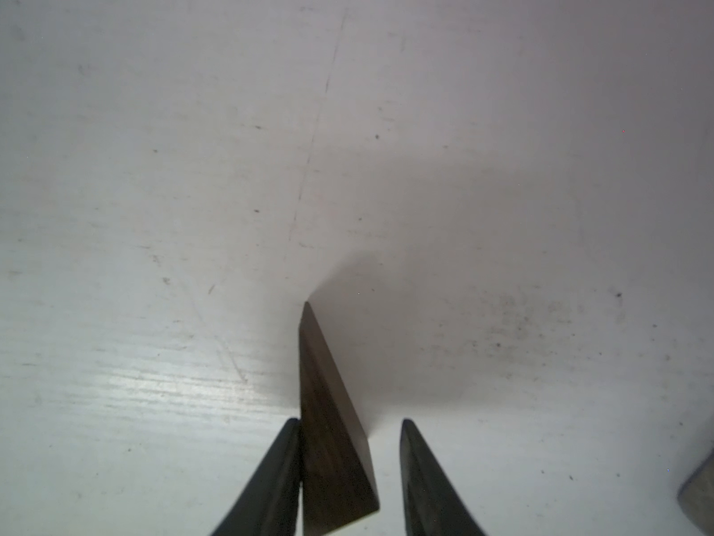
### Please report the distance between the lens and the spot at pixel (288, 35).
(A) 19.3 cm
(B) 4.8 cm
(C) 9.7 cm
(D) 38.8 cm
C

### Tell me how far it is between the spot at pixel (288, 35) and the spot at pixel (17, 50).
(A) 3.0 cm
(B) 1.8 cm
(C) 5.0 cm
(D) 8.3 cm
D

### Give me the depth of the spot at pixel (70, 322).
(A) 3.7 cm
(B) 6.1 cm
(C) 16.3 cm
(D) 10.0 cm
D

### 7 cm — is the spot at pixel (446, 207) closer than that to the camera?
(A) Yes
(B) No
B

### Let me check the distance from the spot at pixel (446, 207) to the spot at pixel (70, 322).
(A) 13.9 cm
(B) 8.6 cm
(C) 5.4 cm
(D) 3.4 cm
A

### How much distance separates the camera from the spot at pixel (410, 200)?
(A) 11.0 cm
(B) 18.0 cm
A

### Need depth of the spot at pixel (17, 50) from the camera.
(A) 4.3 cm
(B) 8.7 cm
B

